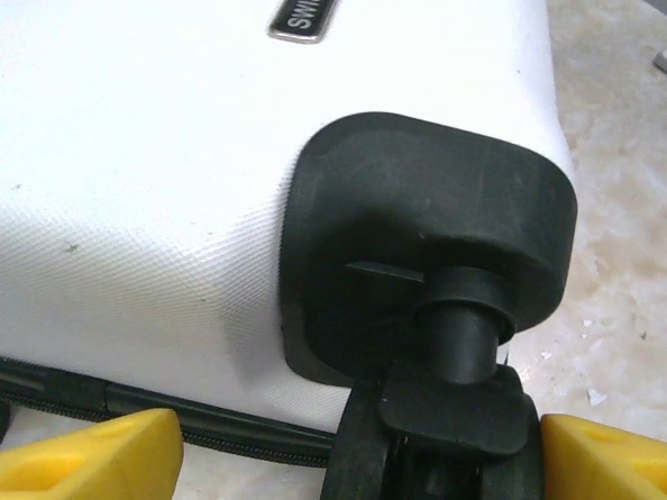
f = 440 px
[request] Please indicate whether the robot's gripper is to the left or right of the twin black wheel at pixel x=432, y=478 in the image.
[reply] left
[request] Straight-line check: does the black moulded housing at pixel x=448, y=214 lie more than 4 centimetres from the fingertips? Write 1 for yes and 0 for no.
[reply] 1
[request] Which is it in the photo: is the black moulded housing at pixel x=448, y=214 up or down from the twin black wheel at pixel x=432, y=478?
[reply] up
